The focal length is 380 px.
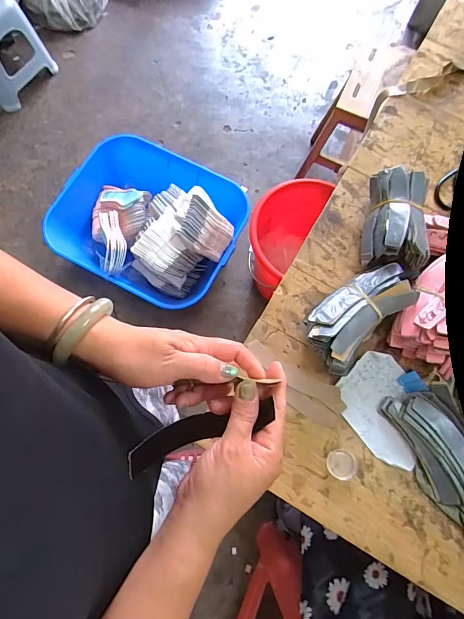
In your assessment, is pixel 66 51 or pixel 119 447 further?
pixel 66 51

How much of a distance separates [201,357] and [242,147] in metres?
1.442

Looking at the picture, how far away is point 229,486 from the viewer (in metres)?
0.294

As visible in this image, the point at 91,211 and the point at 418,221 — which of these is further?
the point at 91,211

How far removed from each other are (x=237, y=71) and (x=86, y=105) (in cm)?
66.6

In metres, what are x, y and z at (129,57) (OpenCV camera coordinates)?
(-0.454, -1.116, 1.698)

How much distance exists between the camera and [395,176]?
2.251ft

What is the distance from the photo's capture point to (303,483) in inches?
23.56

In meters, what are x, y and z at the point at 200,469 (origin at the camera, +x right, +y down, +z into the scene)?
(-0.025, 0.125, 0.301)

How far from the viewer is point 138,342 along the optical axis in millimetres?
319

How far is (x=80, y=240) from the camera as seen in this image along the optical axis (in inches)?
52.82

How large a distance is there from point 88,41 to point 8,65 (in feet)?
1.171

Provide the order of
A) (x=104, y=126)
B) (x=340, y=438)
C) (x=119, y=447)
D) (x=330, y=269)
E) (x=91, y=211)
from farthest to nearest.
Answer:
1. (x=104, y=126)
2. (x=91, y=211)
3. (x=330, y=269)
4. (x=340, y=438)
5. (x=119, y=447)

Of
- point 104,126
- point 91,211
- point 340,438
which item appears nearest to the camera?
point 340,438

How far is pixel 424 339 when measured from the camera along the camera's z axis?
1.992 ft

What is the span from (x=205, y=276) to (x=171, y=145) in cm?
62.9

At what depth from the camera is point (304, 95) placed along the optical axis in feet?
5.382

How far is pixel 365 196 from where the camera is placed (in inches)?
29.71

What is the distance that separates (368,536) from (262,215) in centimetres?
96.5

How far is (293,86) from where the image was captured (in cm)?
171.5

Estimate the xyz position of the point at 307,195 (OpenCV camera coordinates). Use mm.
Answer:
(232, -349, 1170)

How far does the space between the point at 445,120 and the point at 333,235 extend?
382 mm

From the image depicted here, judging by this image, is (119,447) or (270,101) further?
(270,101)
